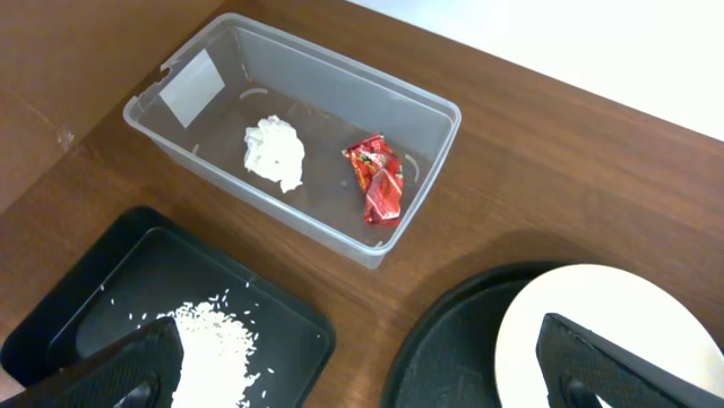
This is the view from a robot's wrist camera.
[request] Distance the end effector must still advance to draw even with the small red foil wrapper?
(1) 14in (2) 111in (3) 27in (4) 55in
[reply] 1
